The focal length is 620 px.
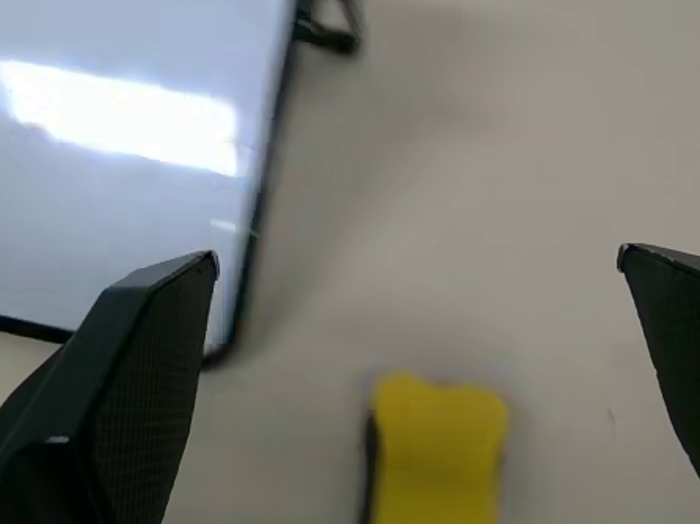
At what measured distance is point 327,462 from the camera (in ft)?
0.554

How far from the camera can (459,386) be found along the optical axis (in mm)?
171

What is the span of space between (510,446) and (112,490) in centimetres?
12.7

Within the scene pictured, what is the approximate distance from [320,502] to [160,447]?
9.3cm

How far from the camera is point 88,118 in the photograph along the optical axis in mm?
182

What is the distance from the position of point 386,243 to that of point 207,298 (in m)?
0.112

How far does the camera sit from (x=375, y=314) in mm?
194

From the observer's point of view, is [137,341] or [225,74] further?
[225,74]

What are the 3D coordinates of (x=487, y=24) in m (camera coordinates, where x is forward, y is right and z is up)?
(0.276, 0.063, 0.109)

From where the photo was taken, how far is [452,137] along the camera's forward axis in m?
0.239

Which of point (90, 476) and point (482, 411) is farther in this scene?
point (482, 411)

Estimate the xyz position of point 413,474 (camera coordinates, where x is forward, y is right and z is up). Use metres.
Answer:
(0.158, 0.016, -0.053)

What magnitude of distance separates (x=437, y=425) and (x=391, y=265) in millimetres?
58

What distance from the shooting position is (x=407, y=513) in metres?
0.153

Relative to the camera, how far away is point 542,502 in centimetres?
16.1

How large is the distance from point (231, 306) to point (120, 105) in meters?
0.068

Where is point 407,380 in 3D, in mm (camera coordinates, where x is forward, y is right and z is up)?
(172, 16, -32)

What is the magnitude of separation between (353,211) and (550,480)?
0.104 m

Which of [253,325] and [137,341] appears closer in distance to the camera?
[137,341]

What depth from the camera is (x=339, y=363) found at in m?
0.185

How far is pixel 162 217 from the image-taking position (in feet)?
0.593
